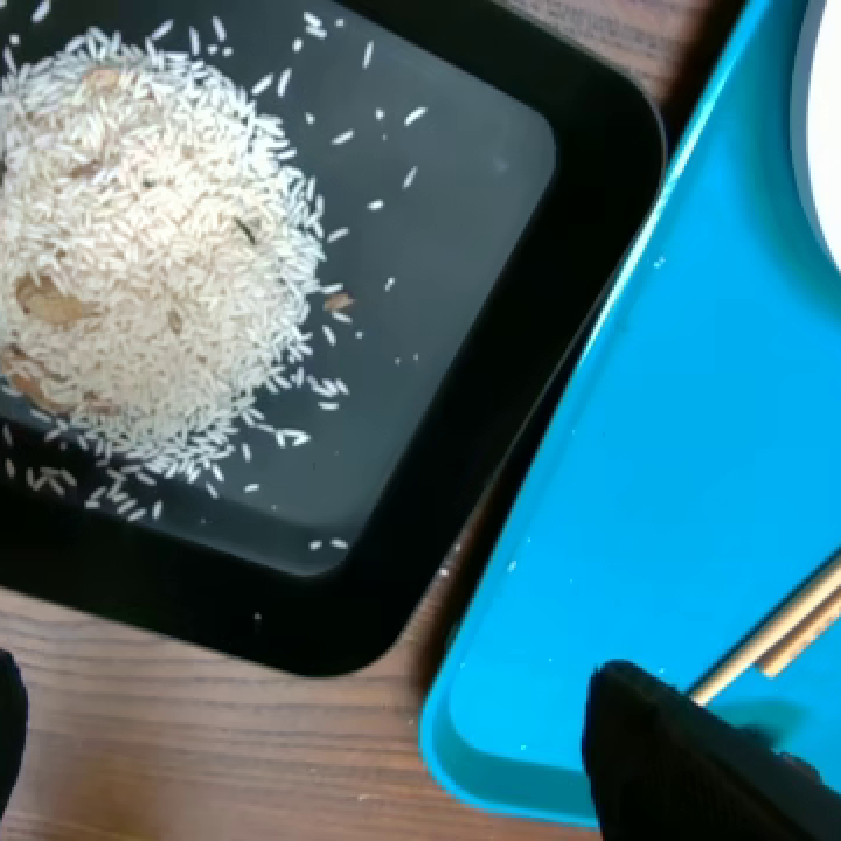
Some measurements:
the teal tray near (755, 416) axial distance ahead of gripper - 161 millimetres
sideways offset of the teal tray near (755, 416) from fingertips - 153 millimetres to the right
